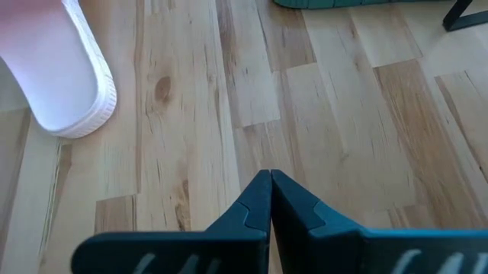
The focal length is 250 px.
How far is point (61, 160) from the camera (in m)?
0.24
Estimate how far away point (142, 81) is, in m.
0.26
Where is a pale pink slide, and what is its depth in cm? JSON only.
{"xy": [51, 55], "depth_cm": 26.5}
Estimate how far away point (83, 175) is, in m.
0.23
